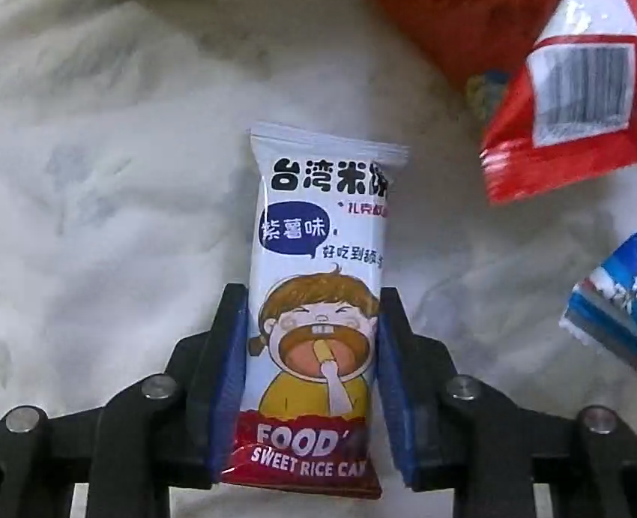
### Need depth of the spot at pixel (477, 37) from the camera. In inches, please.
4.3 in

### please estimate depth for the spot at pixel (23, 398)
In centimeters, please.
12.6 cm

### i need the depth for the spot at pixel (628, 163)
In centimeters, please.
9.2 cm

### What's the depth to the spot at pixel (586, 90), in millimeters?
81 mm

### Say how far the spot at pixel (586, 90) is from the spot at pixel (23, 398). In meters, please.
0.180 m

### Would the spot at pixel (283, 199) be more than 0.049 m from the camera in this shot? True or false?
true

